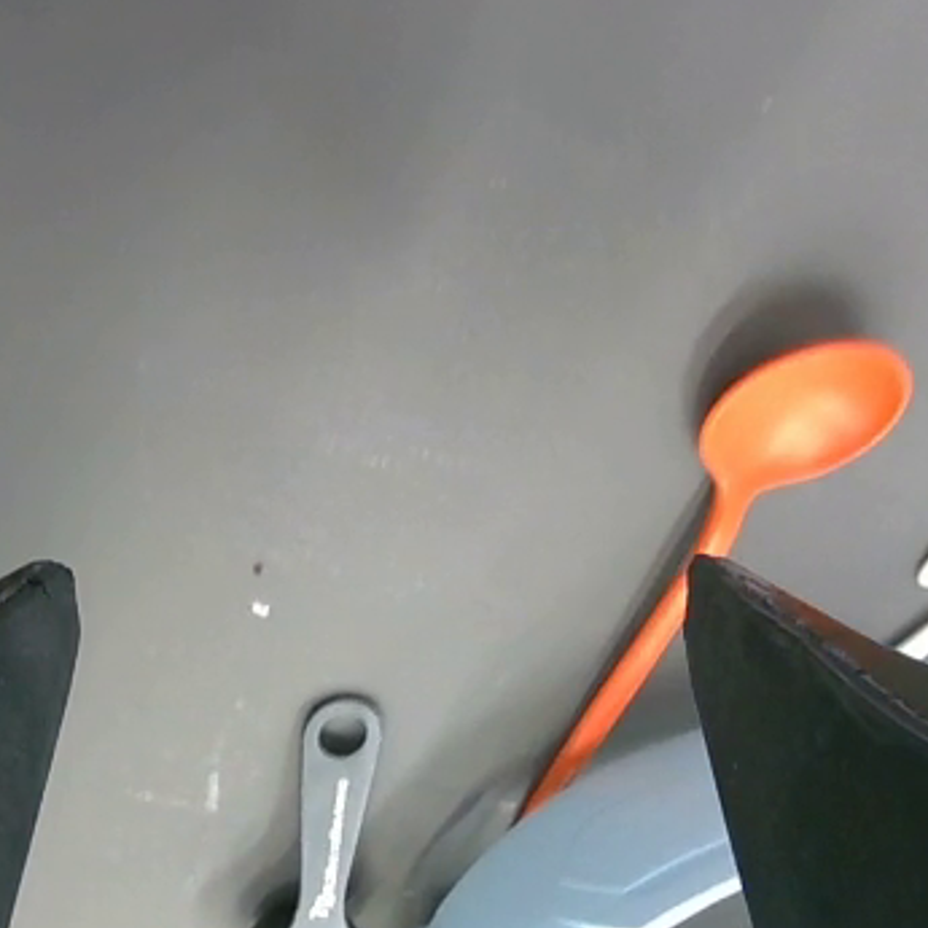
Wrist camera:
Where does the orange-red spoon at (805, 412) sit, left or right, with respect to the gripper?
right
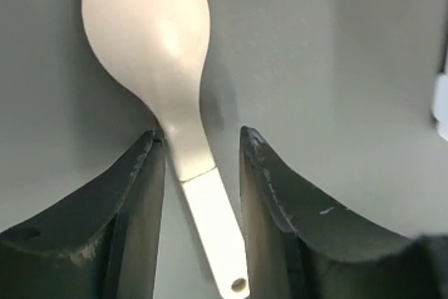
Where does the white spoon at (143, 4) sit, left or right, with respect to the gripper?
left
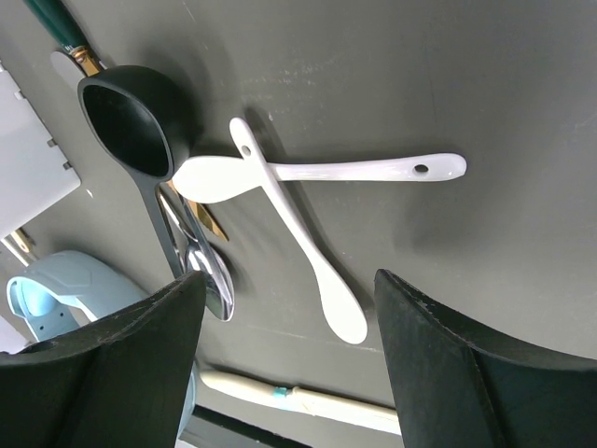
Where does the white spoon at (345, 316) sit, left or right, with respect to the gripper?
right
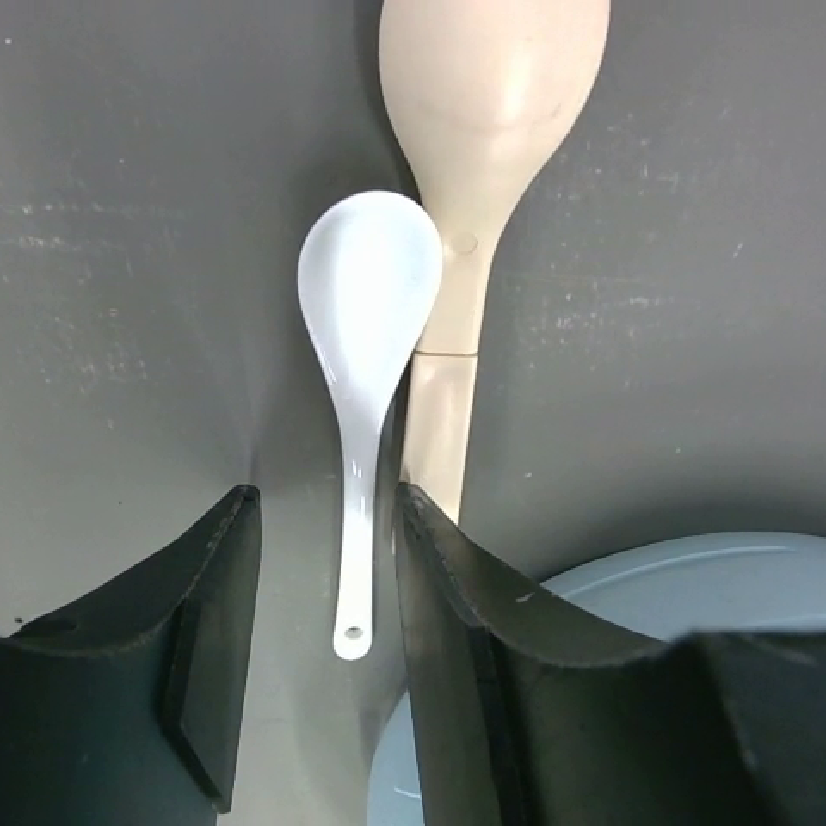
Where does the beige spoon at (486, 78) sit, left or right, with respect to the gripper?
right
